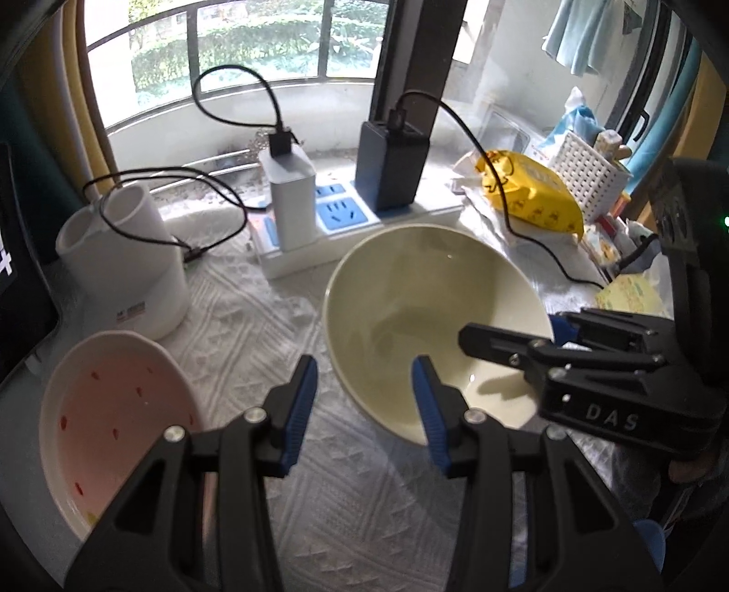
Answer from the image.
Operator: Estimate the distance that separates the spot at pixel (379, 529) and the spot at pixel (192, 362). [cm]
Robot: 15.5
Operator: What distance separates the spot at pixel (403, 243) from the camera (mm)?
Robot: 155
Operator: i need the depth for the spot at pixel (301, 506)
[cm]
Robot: 11.9
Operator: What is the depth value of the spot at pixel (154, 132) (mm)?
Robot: 1025
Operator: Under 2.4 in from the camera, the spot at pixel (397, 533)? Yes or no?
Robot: No.
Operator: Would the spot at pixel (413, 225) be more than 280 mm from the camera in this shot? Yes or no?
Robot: No.
